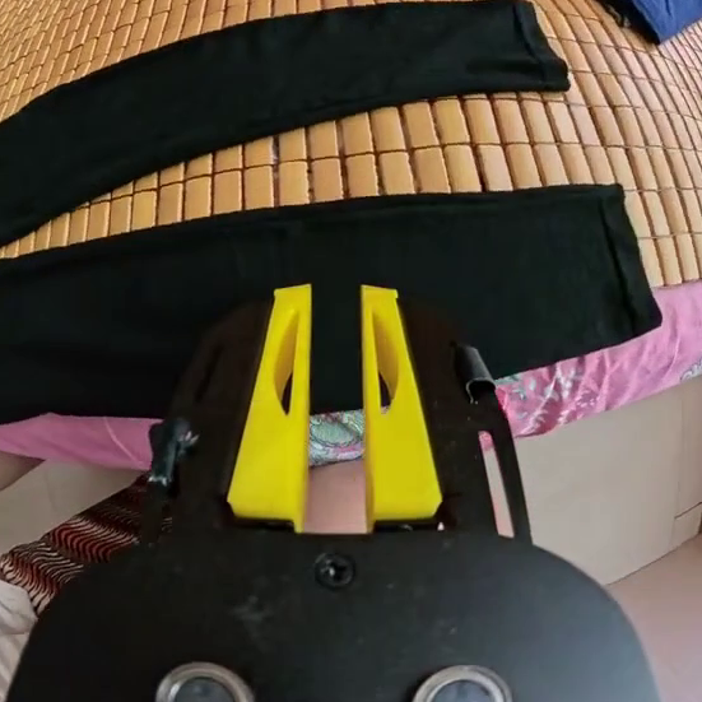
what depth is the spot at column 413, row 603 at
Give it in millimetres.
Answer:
47 millimetres
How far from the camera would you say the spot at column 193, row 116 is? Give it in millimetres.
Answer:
242 millimetres
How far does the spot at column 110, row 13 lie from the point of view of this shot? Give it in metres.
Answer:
0.258 metres
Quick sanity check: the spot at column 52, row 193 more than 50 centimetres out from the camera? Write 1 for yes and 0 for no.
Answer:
0
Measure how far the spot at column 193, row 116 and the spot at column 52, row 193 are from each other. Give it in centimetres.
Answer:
16.8 centimetres
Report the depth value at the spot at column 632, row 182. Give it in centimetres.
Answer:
23.7 centimetres
